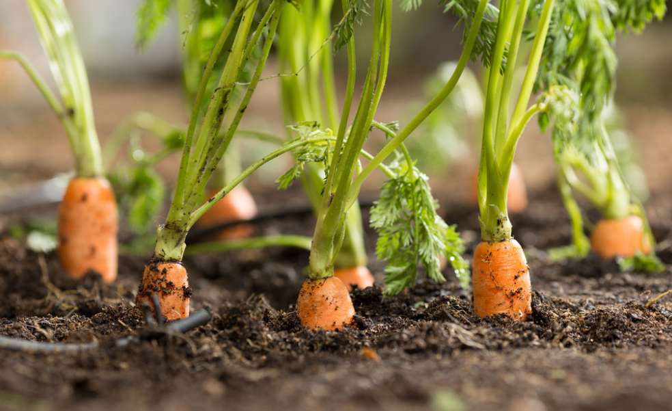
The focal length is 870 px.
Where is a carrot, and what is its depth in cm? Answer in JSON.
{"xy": [89, 229], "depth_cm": 51.6}
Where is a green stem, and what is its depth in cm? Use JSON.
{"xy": [248, 172], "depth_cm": 38.8}
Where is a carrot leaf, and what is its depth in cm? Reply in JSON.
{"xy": [412, 230], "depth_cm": 42.0}
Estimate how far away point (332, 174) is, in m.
0.39
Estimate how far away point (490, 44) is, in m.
0.39
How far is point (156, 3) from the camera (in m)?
0.55
